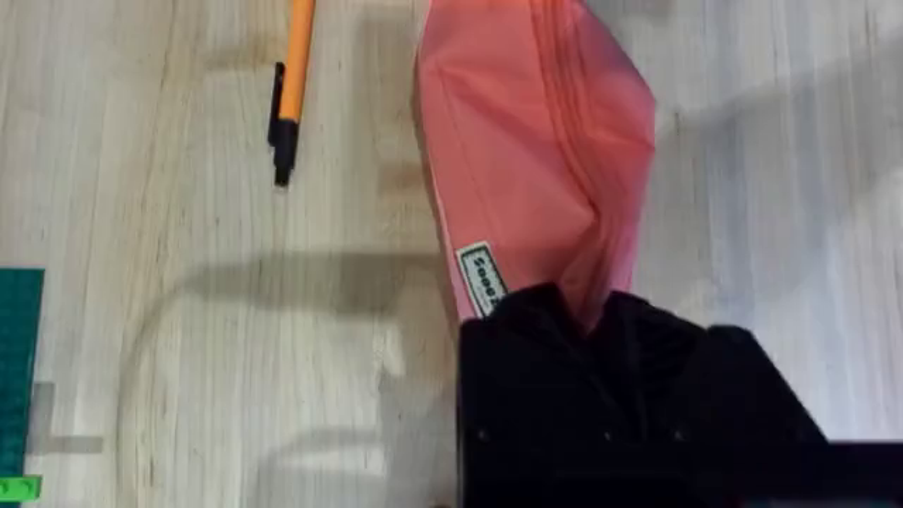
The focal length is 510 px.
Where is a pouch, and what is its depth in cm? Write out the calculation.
Position in the image: (534, 155)
Opposite edges: (428, 165), (649, 165)
Size in the image = 649 − 428 = 221 px
True size ≈ 9.0 cm
Distance = focal length × true size / size in the image = 510 × 9.0 / 221 = 20.8 cm
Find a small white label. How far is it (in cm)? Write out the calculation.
Position in the image: (480, 278)
Opposite edges: (466, 284), (499, 273)
Size in the image = √((499 − 466)² + (284 − 273)²) = 35 px
True size ≈ 1.4 cm
Distance = focal length × true size / size in the image = 510 × 1.4 / 35 = 20.4 cm
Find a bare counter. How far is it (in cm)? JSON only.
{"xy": [185, 282], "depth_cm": 25.0}
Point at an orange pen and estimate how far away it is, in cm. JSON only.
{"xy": [295, 71], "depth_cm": 26.0}
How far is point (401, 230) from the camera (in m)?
0.264
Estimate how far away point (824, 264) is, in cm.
28.8
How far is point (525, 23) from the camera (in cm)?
21.7
